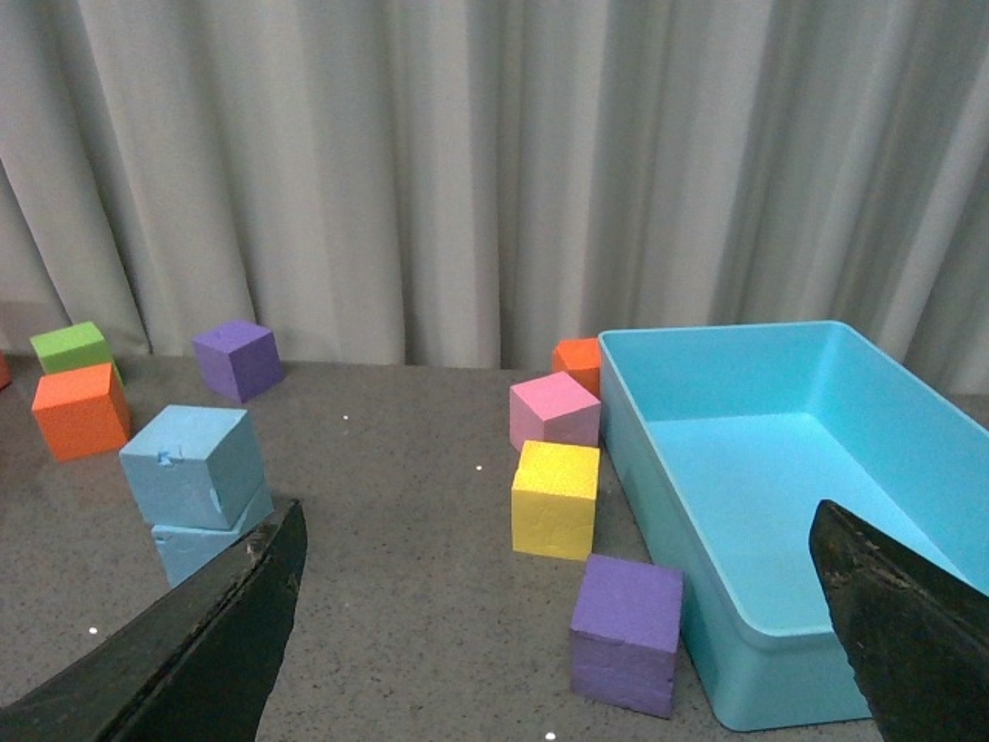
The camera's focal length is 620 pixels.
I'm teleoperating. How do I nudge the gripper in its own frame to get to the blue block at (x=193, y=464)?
left: 19.2 cm; down: 16.2 cm; forward: 21.9 cm
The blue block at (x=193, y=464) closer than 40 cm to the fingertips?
yep
